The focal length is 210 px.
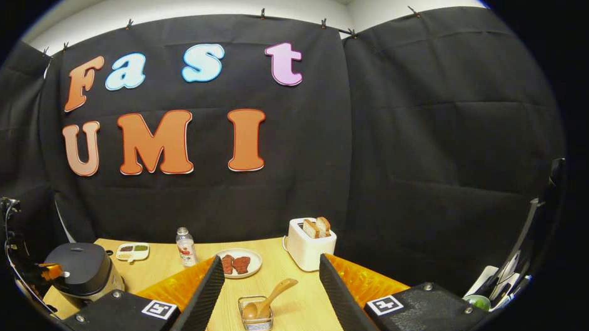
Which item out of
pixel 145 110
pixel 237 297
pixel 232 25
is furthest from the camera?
pixel 232 25

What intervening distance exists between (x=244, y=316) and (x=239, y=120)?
30.09 inches

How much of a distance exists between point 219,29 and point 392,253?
1.436 meters

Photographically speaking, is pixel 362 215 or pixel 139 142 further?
pixel 362 215

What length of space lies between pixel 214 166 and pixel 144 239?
1.775ft

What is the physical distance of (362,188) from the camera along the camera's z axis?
939 mm

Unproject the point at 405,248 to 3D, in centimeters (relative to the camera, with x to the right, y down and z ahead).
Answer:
(51.2, 41.2, 72.4)

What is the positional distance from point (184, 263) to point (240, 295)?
0.810 feet

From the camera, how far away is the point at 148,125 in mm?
641

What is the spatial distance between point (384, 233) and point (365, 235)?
0.113 meters

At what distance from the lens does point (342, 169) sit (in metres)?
0.984

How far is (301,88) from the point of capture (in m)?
0.865

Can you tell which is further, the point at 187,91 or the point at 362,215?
the point at 362,215

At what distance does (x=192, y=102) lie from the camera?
0.699 metres

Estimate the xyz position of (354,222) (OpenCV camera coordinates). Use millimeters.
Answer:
(317, 329, 960)

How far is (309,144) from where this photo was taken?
90.4 centimetres

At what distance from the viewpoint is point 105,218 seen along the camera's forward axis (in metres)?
0.584

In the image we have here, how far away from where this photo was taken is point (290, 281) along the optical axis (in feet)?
1.093

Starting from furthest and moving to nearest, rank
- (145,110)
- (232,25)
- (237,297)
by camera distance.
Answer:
(232,25) → (145,110) → (237,297)

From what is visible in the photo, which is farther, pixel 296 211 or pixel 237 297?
pixel 296 211

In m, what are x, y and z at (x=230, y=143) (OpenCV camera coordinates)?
(-0.259, -0.101, 0.778)

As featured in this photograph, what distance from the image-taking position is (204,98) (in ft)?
2.343

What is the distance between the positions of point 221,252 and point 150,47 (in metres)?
1.076
